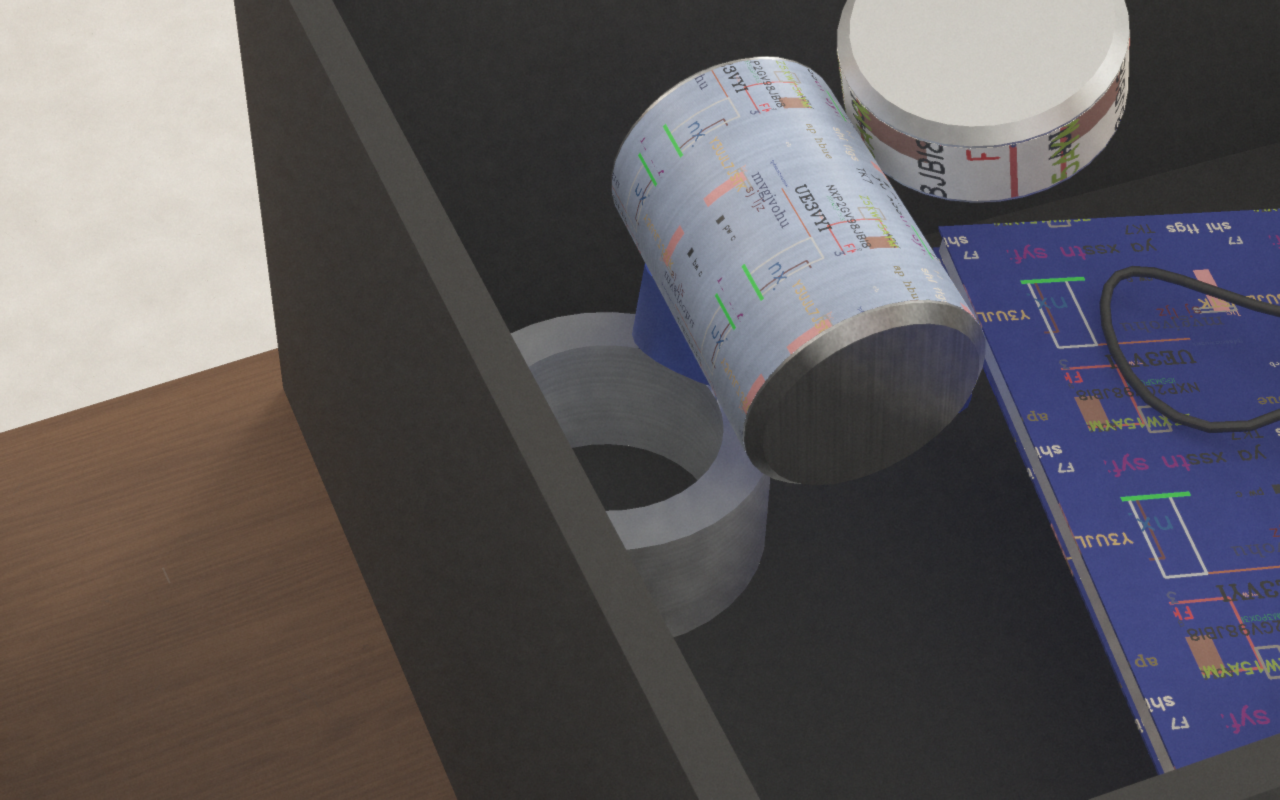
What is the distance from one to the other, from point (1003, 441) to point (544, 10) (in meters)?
0.224

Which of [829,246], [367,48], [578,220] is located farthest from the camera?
[578,220]

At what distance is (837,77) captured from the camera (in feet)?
2.689

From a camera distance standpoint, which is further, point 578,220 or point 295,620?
point 578,220

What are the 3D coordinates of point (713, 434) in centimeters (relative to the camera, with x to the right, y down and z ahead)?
(2.5, 1.2, 77.2)

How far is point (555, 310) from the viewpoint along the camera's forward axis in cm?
84.4

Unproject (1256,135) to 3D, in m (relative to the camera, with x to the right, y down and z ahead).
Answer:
(0.250, -0.107, 0.932)

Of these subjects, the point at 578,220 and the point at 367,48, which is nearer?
the point at 367,48

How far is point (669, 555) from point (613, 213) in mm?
156

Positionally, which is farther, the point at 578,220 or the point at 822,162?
the point at 578,220

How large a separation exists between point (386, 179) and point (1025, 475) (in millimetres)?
315

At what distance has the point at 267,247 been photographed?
0.780 metres

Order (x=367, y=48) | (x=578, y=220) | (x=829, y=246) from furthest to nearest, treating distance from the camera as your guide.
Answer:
(x=578, y=220)
(x=367, y=48)
(x=829, y=246)

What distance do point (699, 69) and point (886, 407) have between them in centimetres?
19.7

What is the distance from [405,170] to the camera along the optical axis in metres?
0.575

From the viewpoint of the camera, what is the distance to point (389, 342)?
24.31 inches

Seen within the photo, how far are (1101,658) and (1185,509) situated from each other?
0.269 ft

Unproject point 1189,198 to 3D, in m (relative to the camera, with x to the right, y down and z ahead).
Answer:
(0.219, -0.080, 0.914)

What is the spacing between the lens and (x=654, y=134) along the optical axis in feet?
2.189

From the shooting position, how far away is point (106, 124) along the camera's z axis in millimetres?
2346

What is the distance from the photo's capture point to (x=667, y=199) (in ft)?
2.160

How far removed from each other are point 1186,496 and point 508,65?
0.851 ft

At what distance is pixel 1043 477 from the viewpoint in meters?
0.693
